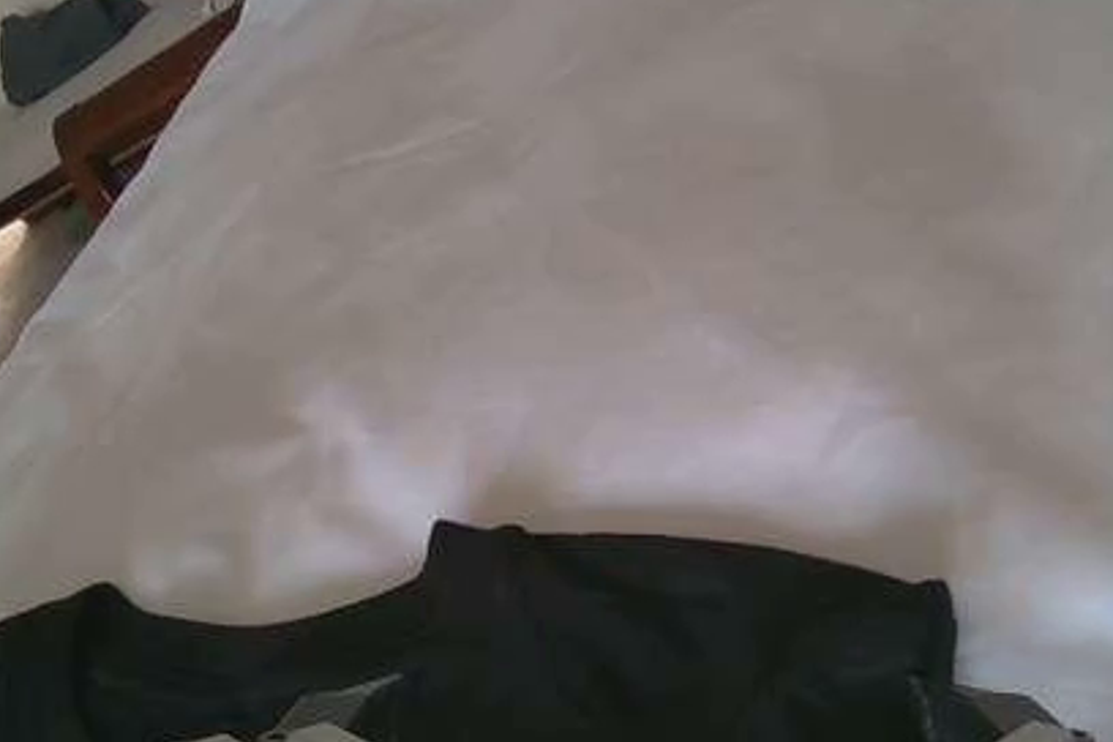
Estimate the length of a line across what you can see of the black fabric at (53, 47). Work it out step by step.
Physical size ≈ 45.1 cm
Opposite edges: (1, 65), (141, 17)
Size in pixels = sqrt((141 - 1)^2 + (65 - 17)^2) = 148 px
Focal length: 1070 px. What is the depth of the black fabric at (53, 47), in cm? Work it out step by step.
Distance = focal length * physical size / size in pixels = 1070 * 45.1 / 148 = 326.1 cm
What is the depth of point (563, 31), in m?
0.545
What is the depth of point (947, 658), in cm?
22.1
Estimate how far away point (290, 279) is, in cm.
51.1
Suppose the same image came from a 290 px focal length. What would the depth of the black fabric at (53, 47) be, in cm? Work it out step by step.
Distance = focal length * physical size / size in pixels = 290 * 45.1 / 148 = 88.4 cm
